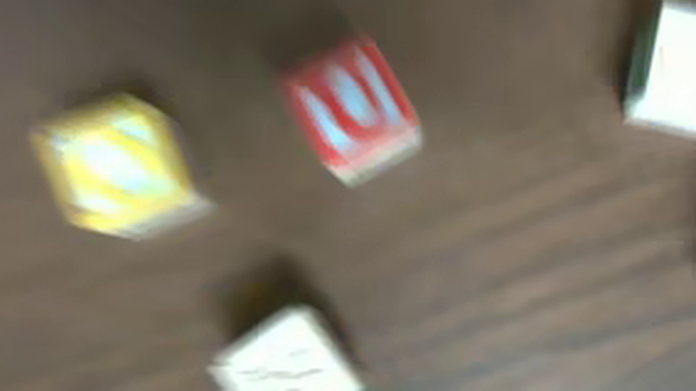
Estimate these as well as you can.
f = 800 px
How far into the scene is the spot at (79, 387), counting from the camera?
Roughly 27.0 centimetres
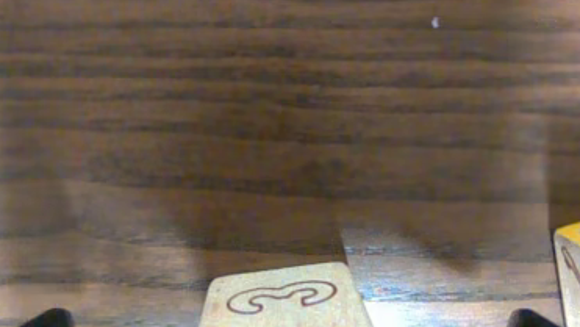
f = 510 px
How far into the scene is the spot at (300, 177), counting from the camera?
Roughly 10.5 centimetres
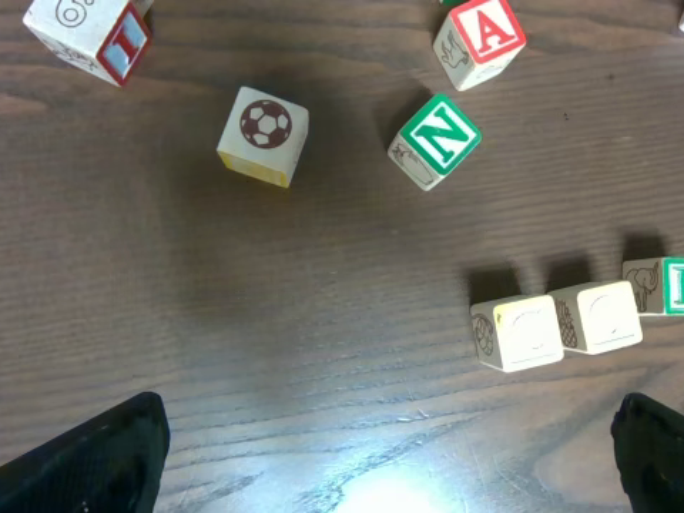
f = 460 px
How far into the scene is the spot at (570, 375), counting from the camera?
Roughly 23.0 centimetres
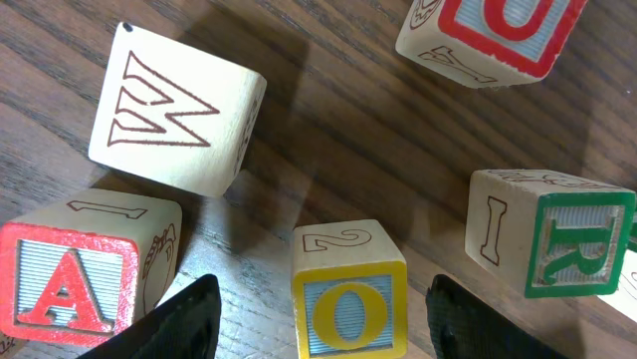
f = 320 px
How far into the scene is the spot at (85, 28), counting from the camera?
Roughly 9.0 centimetres
